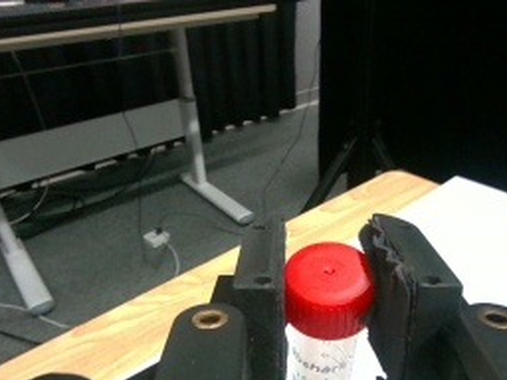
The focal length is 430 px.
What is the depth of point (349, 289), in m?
0.08
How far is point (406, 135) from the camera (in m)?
1.43
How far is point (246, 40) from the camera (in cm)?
224.4
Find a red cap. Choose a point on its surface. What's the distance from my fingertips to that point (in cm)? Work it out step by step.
Where the fingertips would meet: at (323, 266), depth ≈ 11.4 cm
Red cap: at (329, 291), depth ≈ 8.2 cm
Ahead = object depth − fingertip depth = 8.2 − 11.4 = -3.2 cm
Right of the fingertips ≈ -0.2 cm
Down from the fingertips ≈ 0.3 cm
Total distance = √(ahead² + right² + down²) = √((-3.2)² + (-0.2)² + 0.3²) = 3.2 cm
